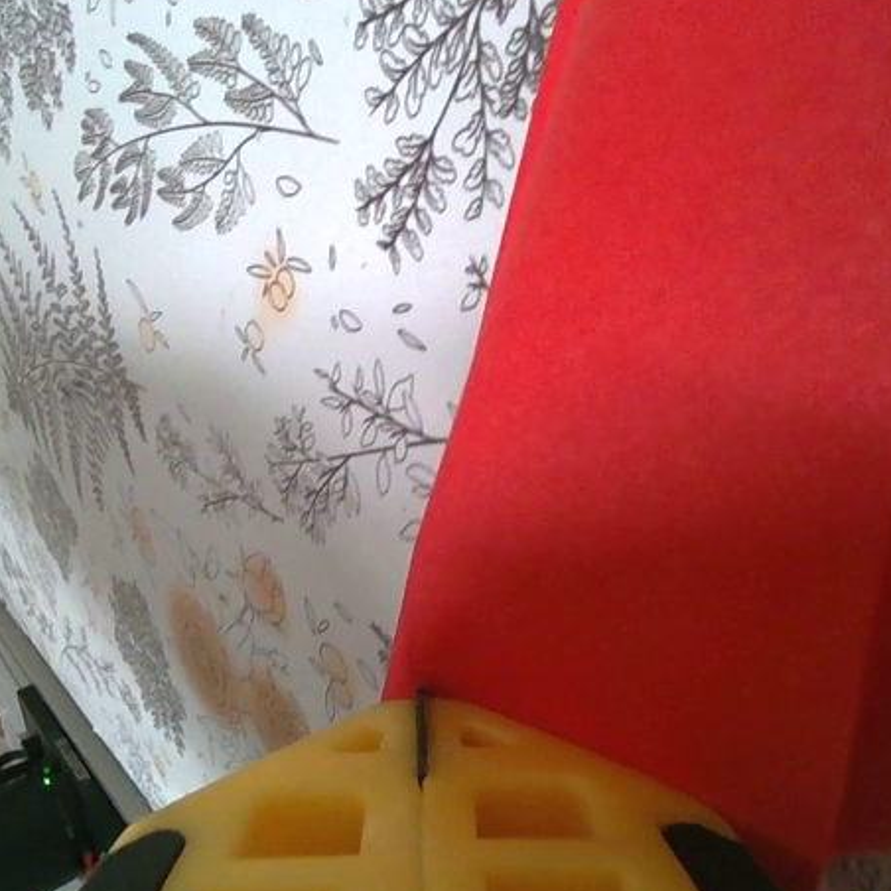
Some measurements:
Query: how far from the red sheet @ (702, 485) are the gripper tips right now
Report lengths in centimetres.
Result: 5.2 centimetres.
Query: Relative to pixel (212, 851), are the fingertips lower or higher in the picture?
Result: Higher.
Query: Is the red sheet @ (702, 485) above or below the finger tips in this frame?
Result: Above.
